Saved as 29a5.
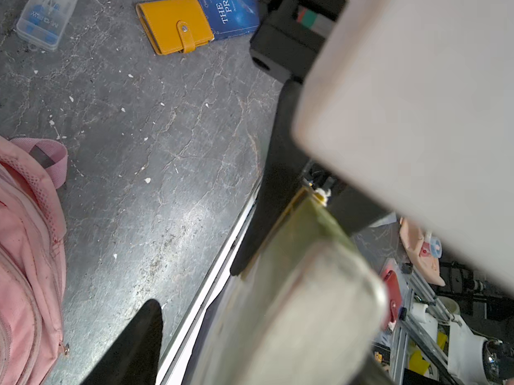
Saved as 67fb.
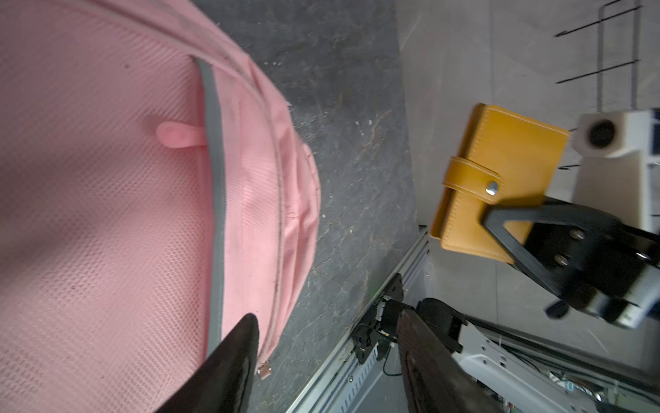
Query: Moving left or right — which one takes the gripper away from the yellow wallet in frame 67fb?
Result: Left.
